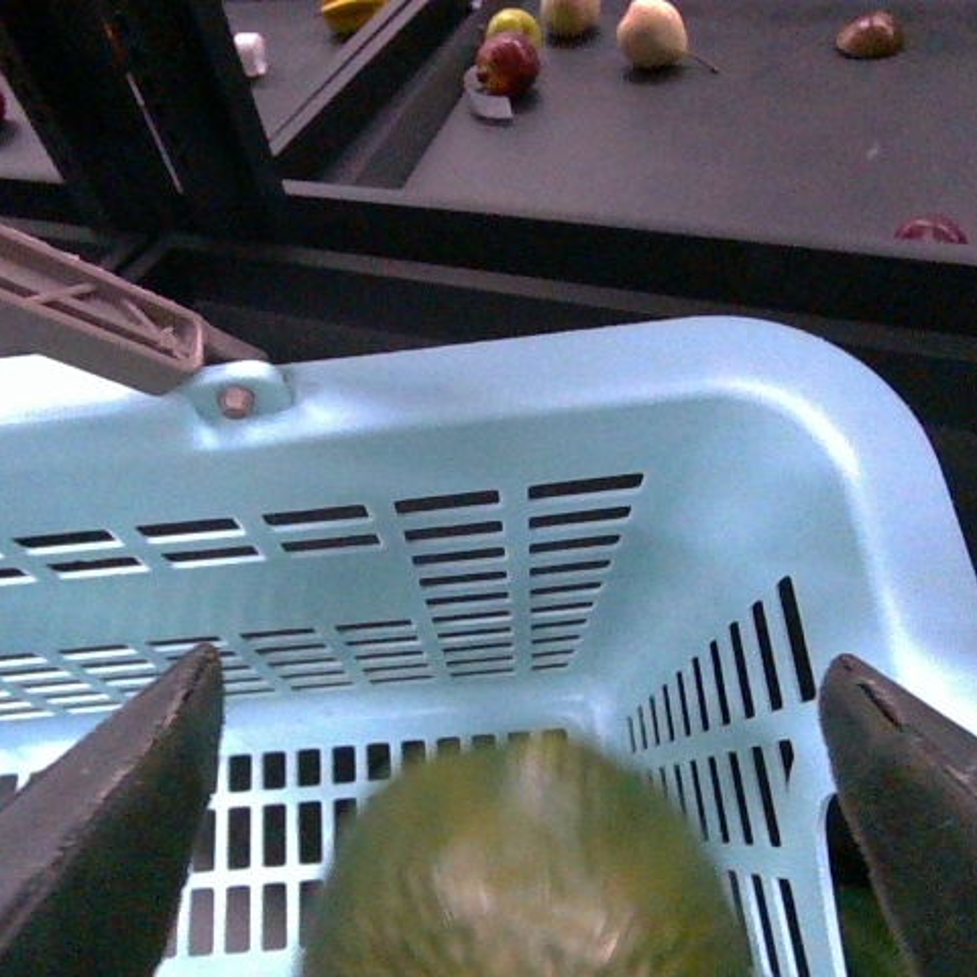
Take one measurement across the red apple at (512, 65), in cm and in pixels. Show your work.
Actual size ~ 8.0 cm
Edge pixels: (477, 65), (538, 65)
Size in the image = 538 - 477 = 61 px
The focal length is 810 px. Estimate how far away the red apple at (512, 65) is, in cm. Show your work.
Depth = focal length * actual size / size in the image = 810 * 8.0 / 61 = 106.2 cm
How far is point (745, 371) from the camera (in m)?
0.16
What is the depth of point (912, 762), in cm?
8.2
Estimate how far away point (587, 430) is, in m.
0.16
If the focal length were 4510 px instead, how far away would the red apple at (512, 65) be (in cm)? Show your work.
Depth = focal length * actual size / size in the image = 4510 * 8.0 / 61 = 591.5 cm
